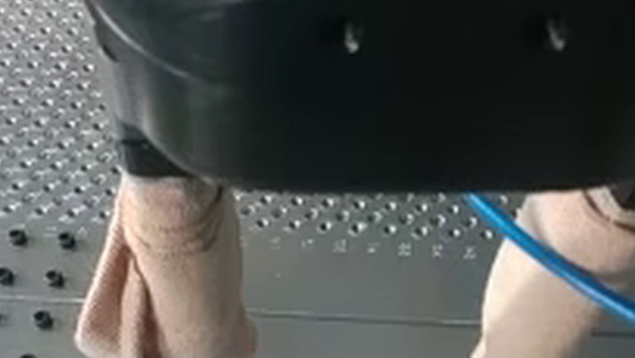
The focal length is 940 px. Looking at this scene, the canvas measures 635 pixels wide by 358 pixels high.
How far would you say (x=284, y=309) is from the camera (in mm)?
543

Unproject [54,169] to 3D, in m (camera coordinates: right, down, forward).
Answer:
(-0.171, -0.006, 0.621)

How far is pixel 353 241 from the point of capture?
1.902 ft

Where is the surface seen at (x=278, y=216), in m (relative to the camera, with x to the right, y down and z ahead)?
(-0.025, 0.023, 0.596)

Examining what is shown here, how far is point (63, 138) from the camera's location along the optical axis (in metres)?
0.64

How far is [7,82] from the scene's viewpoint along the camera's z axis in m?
0.68

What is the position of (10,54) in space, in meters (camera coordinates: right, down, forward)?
(-0.223, -0.090, 0.704)

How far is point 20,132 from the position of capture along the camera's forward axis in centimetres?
64.7

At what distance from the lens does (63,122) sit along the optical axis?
0.65 metres

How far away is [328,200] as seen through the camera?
0.60m

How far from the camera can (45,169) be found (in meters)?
0.62

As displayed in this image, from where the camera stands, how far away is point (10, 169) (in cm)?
62.1
